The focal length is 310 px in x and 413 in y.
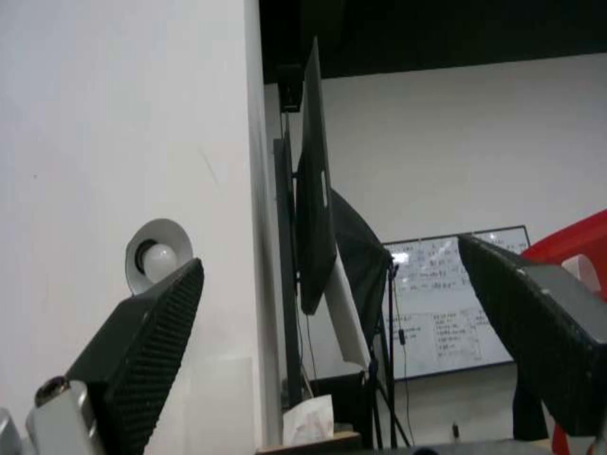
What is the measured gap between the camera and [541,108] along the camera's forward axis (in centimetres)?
335.4

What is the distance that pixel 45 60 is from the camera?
969mm

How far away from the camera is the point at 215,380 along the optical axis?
73.2cm

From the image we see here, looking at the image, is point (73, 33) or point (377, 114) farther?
point (377, 114)

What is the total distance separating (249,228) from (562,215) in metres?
3.467

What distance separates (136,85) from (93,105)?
5.39 inches

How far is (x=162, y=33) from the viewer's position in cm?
101.3

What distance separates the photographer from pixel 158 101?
3.117 ft

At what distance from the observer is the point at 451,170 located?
3129mm

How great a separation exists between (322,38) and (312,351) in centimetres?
230.9

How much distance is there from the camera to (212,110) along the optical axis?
0.953m

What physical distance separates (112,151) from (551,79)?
14.396 feet

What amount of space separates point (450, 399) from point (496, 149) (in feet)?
6.463

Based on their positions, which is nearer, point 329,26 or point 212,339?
point 212,339

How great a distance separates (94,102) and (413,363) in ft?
8.089

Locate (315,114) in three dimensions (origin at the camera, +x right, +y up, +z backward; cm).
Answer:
(3.2, 26.2, -90.1)

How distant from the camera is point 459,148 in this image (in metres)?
3.199

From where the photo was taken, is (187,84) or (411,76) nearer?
(187,84)

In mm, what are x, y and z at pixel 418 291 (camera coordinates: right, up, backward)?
(995, -379, -2664)

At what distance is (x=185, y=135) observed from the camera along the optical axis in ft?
3.046

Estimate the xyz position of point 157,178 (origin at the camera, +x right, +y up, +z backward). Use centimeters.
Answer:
(-42.9, 11.9, -89.0)
